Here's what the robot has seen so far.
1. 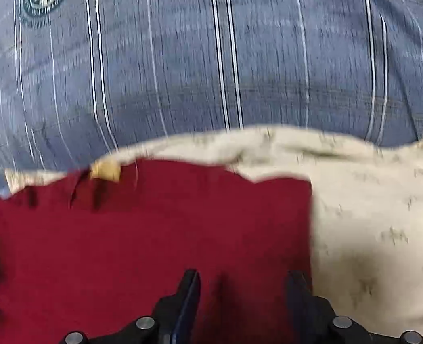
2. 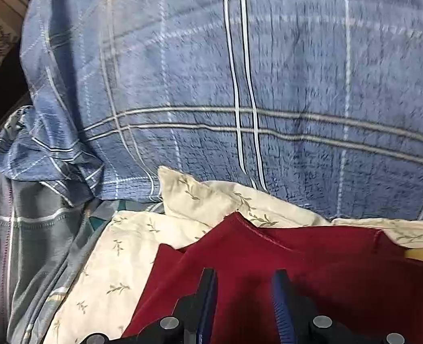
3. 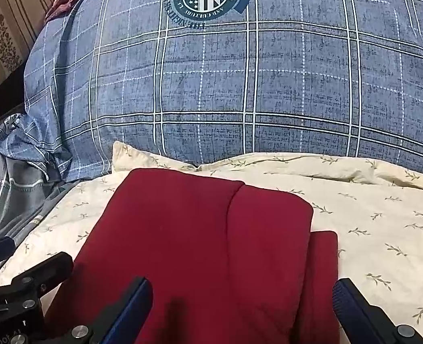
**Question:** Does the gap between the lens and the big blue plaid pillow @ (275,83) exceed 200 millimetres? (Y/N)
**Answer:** Y

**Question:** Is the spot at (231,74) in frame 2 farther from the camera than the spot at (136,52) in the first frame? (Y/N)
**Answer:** N

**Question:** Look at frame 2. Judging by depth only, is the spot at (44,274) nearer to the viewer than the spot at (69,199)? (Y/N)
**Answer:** Y

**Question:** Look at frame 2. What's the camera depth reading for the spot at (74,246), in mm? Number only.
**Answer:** 230

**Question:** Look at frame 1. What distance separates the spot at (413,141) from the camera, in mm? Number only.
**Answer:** 214

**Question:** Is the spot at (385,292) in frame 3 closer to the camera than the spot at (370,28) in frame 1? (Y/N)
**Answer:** Y

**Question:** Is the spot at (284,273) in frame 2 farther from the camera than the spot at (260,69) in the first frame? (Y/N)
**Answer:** N

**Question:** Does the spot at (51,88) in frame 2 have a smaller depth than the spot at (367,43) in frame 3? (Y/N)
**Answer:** Y

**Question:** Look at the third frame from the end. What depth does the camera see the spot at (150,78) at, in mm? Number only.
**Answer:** 255

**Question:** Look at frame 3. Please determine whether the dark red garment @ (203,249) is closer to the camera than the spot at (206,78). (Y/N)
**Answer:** Y

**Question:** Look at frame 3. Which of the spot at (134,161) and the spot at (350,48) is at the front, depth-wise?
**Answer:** spot at (350,48)

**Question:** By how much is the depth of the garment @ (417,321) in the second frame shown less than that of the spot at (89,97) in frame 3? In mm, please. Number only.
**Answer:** 363

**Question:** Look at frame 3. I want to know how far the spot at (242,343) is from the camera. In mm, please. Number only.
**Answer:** 97

